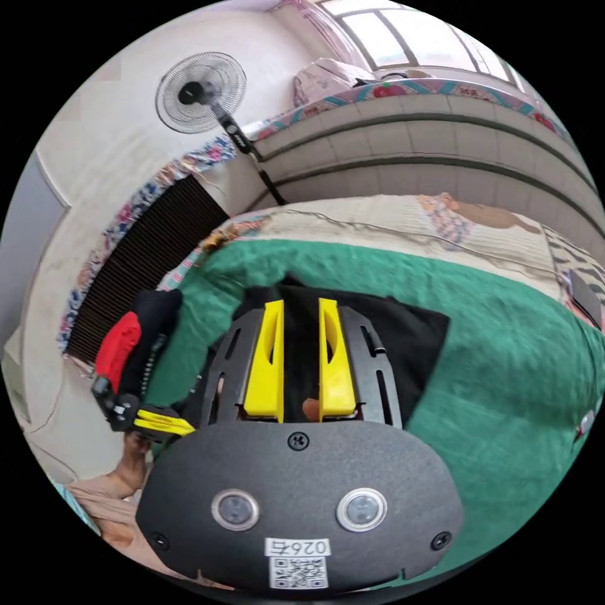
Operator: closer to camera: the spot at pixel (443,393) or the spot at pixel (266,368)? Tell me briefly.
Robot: The spot at pixel (266,368), I think.
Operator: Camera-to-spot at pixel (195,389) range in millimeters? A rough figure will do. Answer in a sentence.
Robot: I'd say 343 millimetres.
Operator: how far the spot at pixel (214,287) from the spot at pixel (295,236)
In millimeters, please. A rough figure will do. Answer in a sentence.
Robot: That's roughly 336 millimetres.
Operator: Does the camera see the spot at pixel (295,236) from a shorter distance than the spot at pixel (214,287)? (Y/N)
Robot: Y
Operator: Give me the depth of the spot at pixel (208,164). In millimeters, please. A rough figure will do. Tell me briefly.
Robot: 829 millimetres or so.
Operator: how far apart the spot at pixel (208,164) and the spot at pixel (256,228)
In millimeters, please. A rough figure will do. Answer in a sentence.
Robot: They're about 756 millimetres apart.
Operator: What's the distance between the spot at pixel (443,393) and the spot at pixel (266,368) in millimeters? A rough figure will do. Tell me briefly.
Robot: Approximately 237 millimetres.
